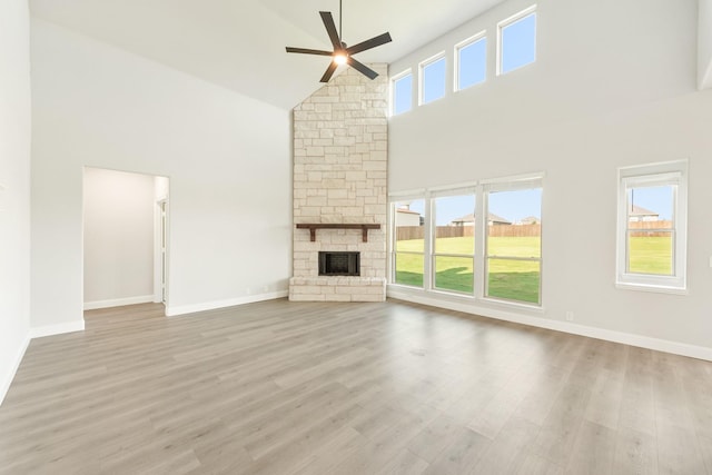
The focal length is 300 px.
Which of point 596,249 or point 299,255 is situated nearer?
point 596,249

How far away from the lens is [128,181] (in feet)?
19.5

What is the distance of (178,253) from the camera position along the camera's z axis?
5145 mm

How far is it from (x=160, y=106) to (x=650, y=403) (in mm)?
7167

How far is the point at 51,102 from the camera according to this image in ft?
13.2

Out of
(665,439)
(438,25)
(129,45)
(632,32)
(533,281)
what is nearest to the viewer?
(665,439)

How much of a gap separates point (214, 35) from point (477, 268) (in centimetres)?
588

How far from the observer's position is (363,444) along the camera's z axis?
196cm

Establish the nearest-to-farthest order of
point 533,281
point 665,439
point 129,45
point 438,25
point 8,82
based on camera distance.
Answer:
point 665,439
point 8,82
point 129,45
point 438,25
point 533,281

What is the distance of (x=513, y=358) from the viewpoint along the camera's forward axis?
334 cm

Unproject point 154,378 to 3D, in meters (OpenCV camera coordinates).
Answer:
(-1.95, 1.37, 2.86)

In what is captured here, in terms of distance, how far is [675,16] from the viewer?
3.47 m

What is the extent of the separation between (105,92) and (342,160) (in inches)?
162

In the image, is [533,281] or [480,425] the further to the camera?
[533,281]

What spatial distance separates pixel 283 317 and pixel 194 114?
13.0 feet

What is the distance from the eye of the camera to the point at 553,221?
4.40 meters

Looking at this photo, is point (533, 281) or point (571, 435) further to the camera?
point (533, 281)

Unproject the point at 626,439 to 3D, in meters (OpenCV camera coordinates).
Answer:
(1.84, 1.38, 2.01)

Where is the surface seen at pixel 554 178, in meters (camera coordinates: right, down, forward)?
(2.94, -0.87, 4.37)

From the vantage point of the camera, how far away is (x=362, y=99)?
6.65 metres

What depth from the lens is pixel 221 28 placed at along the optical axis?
470 cm

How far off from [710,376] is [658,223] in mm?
1839

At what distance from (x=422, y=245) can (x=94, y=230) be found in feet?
21.1
